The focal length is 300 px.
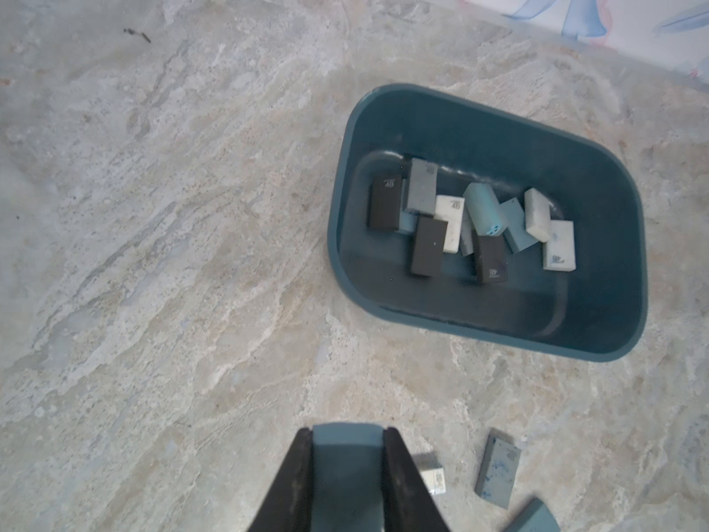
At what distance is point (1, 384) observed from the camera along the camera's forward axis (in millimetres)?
192

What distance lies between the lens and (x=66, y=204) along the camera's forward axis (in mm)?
220

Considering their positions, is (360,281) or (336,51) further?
(336,51)

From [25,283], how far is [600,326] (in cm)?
43.5

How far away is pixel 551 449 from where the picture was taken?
0.849 ft

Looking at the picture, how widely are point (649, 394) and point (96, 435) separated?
18.39 inches

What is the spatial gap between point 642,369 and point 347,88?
0.382 metres

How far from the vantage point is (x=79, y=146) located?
22.9 centimetres

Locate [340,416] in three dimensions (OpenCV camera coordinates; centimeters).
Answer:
(-1.1, 10.9, 23.0)

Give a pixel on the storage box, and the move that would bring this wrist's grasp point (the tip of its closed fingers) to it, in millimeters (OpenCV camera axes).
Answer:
(597, 231), offset (218, -81, 175)

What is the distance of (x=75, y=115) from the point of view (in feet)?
0.765

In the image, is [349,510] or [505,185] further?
[505,185]

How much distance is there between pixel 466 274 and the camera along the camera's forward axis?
272 millimetres

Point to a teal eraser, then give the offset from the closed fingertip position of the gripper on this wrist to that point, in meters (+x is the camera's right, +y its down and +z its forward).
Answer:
(346,479), offset (-0.001, 0.004, -0.012)

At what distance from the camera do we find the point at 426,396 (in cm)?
24.6

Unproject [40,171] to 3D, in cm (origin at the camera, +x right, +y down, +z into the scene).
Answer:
(-23.7, -6.7, 22.1)

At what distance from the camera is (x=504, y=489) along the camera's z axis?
0.234 m

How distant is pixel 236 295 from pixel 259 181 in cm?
9.1

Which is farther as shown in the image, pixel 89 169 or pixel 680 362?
pixel 680 362
